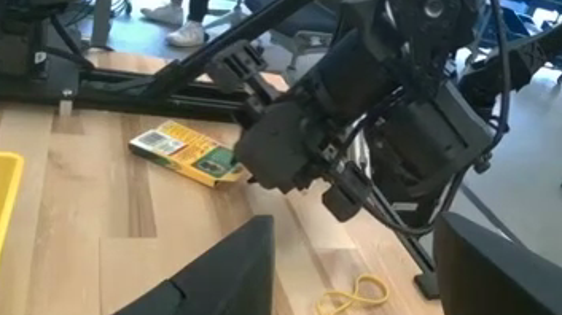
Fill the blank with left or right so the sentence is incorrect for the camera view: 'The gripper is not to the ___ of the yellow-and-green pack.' right
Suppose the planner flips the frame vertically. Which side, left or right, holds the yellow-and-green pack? left
